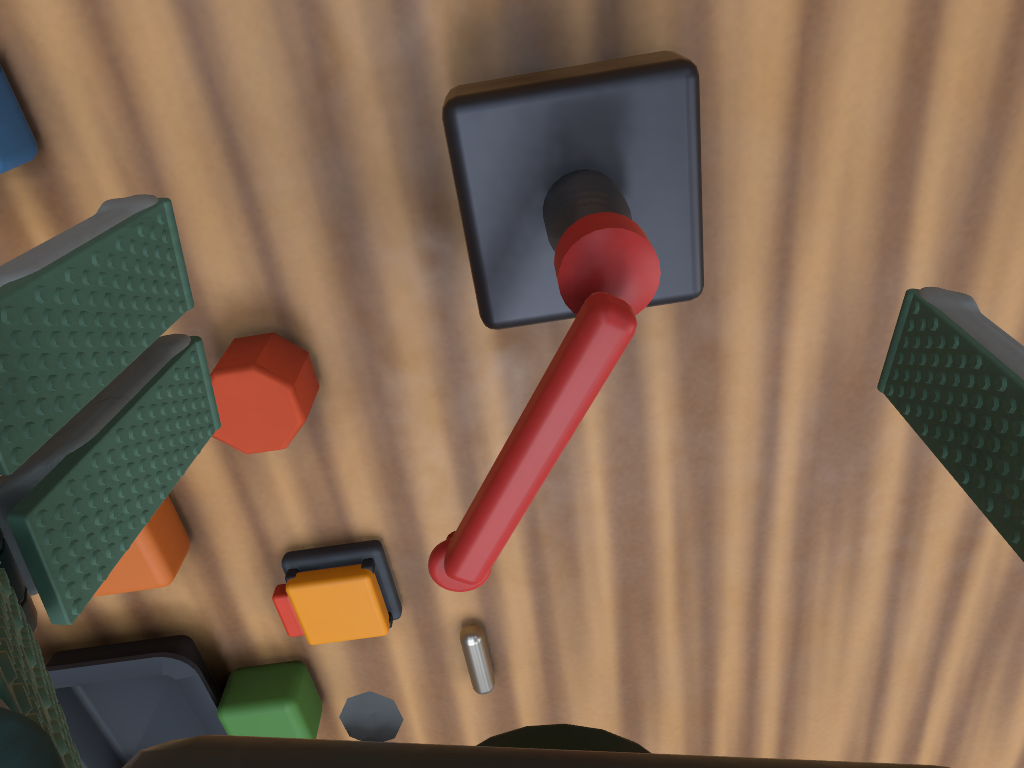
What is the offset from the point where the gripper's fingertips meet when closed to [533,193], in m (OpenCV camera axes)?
(0.003, -0.071, 0.148)

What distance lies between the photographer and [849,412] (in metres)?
0.466

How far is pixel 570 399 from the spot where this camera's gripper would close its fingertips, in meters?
0.075

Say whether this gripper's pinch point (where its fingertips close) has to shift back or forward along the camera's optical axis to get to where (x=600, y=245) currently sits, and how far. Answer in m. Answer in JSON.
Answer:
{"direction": "forward", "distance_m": 0.073}

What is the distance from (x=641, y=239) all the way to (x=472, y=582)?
0.476 feet

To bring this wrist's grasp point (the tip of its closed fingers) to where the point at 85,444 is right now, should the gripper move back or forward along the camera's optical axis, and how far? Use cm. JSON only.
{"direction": "back", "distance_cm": 3.6}

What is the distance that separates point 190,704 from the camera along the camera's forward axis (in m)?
0.533

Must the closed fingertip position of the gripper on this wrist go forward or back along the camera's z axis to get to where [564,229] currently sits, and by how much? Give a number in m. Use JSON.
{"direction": "forward", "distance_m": 0.114}

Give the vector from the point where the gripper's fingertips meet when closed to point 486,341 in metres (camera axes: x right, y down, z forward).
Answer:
(-0.022, -0.012, 0.258)

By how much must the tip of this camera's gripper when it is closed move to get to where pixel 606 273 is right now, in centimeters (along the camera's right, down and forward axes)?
(2.6, -2.5, 7.7)

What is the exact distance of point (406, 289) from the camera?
16.36 inches

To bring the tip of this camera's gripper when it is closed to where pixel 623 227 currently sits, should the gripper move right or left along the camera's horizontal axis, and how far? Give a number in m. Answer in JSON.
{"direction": "right", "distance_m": 0.031}

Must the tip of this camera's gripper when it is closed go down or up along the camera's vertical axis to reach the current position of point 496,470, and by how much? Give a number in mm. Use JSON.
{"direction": "down", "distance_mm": 44}

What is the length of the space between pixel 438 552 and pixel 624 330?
0.398ft

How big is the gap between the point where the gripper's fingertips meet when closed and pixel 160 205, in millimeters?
88

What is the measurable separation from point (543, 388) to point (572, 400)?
11 mm

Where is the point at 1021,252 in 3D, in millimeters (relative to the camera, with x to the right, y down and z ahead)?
(288, -74, 415)

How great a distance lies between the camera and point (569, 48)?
1.168ft

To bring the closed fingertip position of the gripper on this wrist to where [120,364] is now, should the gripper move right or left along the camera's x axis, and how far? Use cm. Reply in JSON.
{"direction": "left", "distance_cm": 8.5}

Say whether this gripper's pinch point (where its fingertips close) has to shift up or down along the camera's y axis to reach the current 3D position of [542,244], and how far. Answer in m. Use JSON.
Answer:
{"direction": "up", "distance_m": 0.051}
